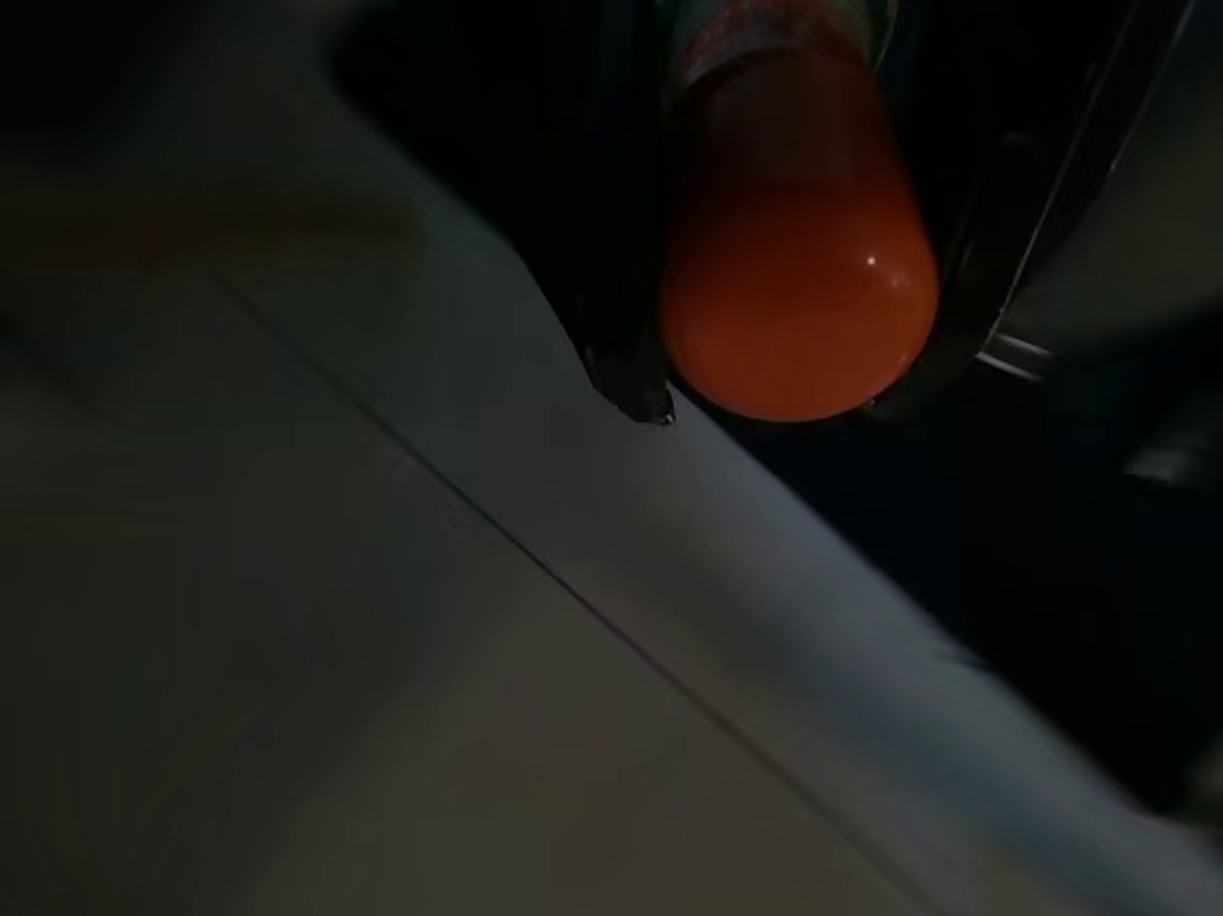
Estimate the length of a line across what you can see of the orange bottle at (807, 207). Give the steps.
Physical span ≈ 2.1 cm
Endpoints: (672, 207), (917, 207)
Apparent span = 917 − 672 = 245 px
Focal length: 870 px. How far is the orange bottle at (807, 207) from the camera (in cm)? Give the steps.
Depth = focal length × physical span ÷ apparent span = 870 × 2.1 ÷ 245 = 7.5 cm
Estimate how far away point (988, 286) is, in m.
0.08
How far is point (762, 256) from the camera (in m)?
0.07
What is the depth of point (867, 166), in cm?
7.2
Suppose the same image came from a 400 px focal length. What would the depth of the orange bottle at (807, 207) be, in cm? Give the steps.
Depth = focal length × physical span ÷ apparent span = 400 × 2.1 ÷ 245 = 3.4 cm
